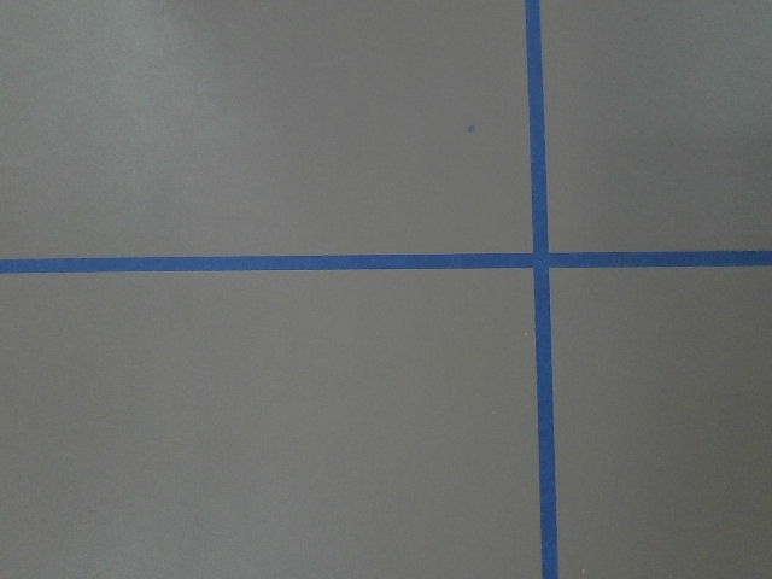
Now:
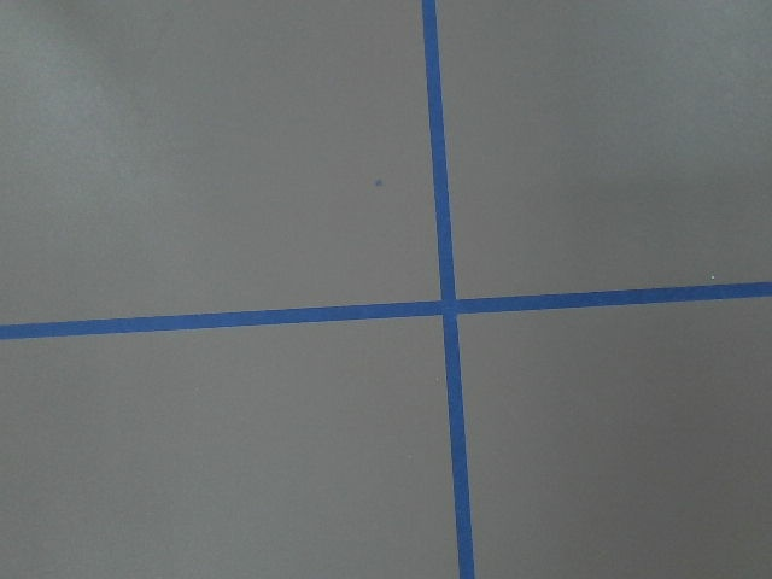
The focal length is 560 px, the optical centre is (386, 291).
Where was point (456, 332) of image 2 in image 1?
[548, 286]
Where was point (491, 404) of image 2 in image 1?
[581, 363]
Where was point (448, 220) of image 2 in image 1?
[543, 169]
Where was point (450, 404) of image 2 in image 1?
[538, 361]
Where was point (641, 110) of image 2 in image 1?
[753, 62]
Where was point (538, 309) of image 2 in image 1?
[636, 266]
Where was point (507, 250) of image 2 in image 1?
[605, 203]
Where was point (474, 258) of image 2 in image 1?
[570, 210]
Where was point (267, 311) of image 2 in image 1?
[350, 256]
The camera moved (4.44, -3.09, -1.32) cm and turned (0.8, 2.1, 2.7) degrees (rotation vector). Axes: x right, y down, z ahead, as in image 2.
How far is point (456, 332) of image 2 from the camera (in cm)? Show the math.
Match in image 1: (548, 286)
Lens distortion: small
Without the rotation = (548, 286) rotated by (-0.8, -2.1, -2.7) degrees = (526, 287)
Parallax in x = 526 − 456 = 70 px
Pixels from centre = 526 − 386 = 140 px
Depth = (focal length × move right − pixels from centre × move ahead) / parallax = (560 × 4.44 − 140 × (-1.32)) / 70 = (2486.4 − (-184.8)) / 70 = 2671.2 / 70 = 38.2 cm
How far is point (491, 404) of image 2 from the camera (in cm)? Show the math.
Match in image 1: (581, 363)
Lens distortion: small
Without the rotation = (581, 363) rotated by (-0.8, -2.1, -2.7) degrees = (562, 361)
Parallax in x = 562 − 491 = 71 px
Pixels from centre = 562 − 386 = 176 px
Depth = (focal length × move right − pixels from centre × move ahead) / parallax = (560 × 4.44 − 176 × (-1.32)) / 71 = (2486.4 − (-232.32)) / 71 = 2718.72 / 71 = 38.3 cm
